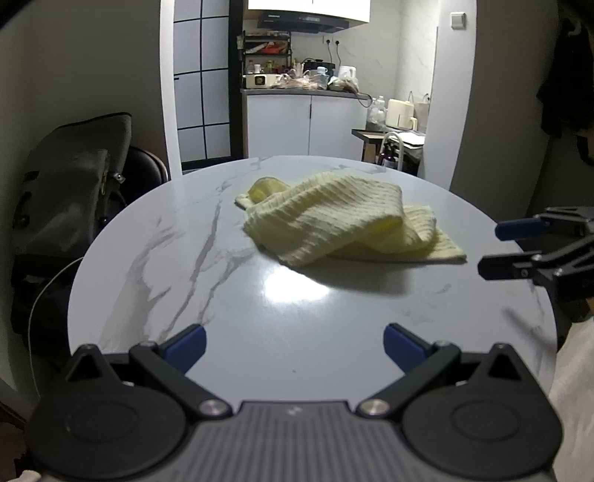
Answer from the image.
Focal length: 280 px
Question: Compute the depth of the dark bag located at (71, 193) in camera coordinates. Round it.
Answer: Approximately 48 cm.

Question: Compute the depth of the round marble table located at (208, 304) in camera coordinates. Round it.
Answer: Approximately 20 cm.

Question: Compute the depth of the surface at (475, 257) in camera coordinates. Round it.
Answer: Approximately 27 cm.

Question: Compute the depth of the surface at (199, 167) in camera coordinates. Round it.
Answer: Approximately 242 cm.

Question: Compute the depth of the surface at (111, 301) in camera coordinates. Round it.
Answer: Approximately 20 cm.

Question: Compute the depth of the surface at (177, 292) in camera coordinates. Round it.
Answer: Approximately 21 cm.

